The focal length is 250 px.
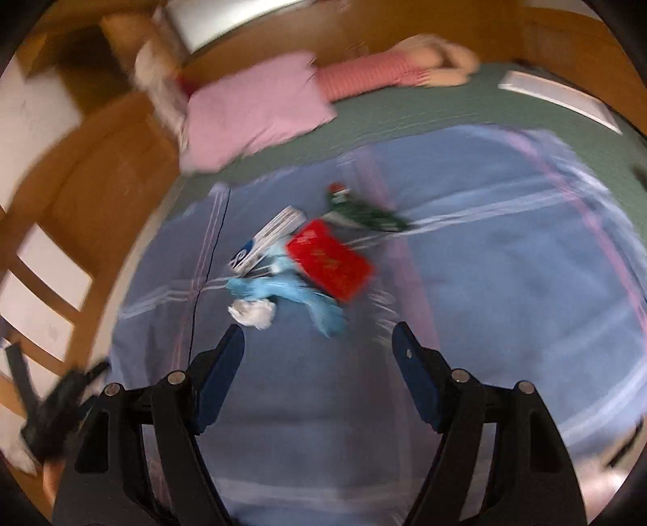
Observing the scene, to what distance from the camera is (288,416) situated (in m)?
0.234

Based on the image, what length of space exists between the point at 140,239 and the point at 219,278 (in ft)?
1.508

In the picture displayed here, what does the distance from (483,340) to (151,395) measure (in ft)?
0.901

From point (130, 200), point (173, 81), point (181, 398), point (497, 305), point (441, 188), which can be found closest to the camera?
point (181, 398)

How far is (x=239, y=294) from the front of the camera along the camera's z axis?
0.331m

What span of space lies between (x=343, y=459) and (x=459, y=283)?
9.10 inches

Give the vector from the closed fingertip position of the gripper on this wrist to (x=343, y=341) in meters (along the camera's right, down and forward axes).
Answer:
(0.024, 0.052, 0.142)

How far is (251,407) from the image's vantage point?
25.3 cm

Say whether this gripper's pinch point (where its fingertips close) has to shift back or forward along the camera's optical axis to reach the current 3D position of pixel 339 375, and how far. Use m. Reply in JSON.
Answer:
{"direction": "forward", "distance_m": 0.119}

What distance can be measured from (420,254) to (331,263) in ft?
0.381

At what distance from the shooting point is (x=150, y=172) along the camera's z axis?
2.324 ft

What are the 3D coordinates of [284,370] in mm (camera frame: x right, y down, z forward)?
(-43, 126, 272)

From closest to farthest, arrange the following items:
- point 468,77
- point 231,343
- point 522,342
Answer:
point 231,343 → point 522,342 → point 468,77

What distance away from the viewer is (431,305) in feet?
0.847

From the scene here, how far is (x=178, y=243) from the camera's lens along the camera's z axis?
1.756ft

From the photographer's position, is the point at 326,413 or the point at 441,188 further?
the point at 441,188

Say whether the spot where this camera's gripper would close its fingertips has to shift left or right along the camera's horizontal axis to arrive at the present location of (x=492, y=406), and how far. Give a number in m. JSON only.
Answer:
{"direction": "right", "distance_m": 0.057}

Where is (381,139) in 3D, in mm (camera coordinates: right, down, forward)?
(142, -287, 515)

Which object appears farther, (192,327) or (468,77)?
(468,77)

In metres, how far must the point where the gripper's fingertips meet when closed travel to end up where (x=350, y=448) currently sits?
0.161

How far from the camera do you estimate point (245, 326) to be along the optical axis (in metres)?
0.329

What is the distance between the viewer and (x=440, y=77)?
2.059ft

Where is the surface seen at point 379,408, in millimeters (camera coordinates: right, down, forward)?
(58, 144, 212)

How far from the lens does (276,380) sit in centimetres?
26.7

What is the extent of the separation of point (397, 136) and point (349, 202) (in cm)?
29.2

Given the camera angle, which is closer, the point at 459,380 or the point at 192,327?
the point at 459,380

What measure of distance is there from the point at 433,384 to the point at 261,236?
36.9cm
